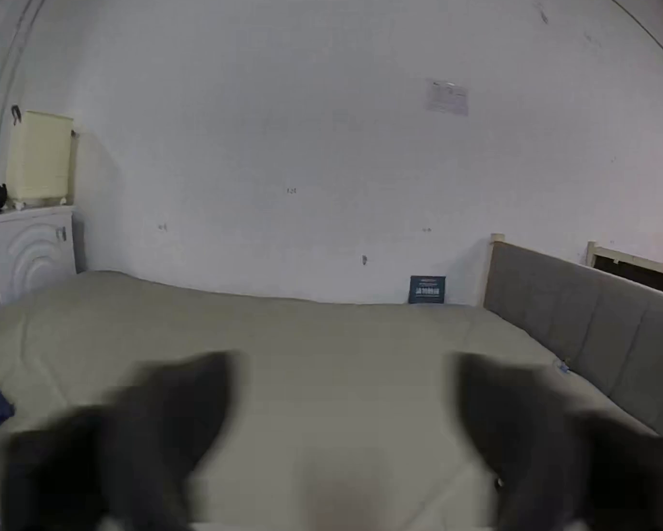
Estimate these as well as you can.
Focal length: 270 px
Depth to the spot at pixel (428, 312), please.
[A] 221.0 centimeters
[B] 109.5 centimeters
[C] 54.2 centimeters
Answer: B
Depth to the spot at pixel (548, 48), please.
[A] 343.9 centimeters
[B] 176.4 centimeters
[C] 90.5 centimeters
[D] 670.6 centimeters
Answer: C
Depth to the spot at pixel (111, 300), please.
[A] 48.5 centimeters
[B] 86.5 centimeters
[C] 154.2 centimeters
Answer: B
